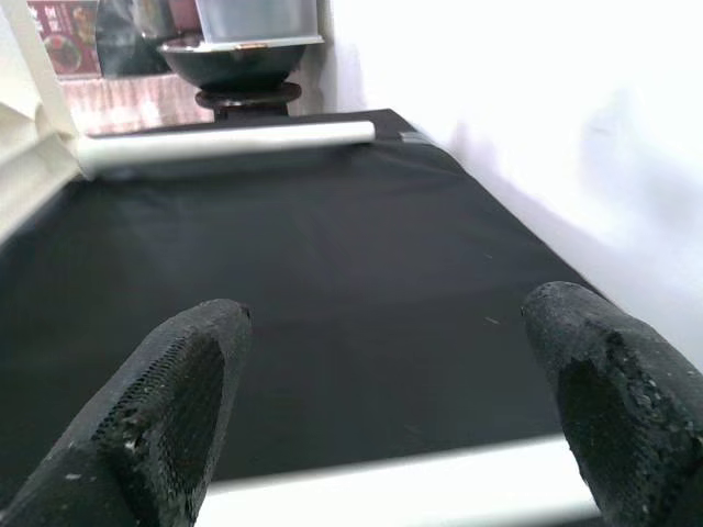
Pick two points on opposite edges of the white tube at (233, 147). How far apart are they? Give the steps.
Physical size: about 37.4 cm
Endpoints: (78, 157), (372, 139)
Size in the image = sqrt((372 - 78)^2 + (157 - 139)^2) = 295 px
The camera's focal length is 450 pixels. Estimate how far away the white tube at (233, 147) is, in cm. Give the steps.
Distance from the camera = focal length * physical size / size in the image = 450 * 37.4 / 295 = 57.1 cm
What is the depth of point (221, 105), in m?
1.01
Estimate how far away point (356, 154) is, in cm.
63.7
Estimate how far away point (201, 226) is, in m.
0.45
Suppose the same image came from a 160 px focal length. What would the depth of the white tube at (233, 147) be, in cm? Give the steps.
Distance from the camera = focal length * physical size / size in the image = 160 * 37.4 / 295 = 20.3 cm
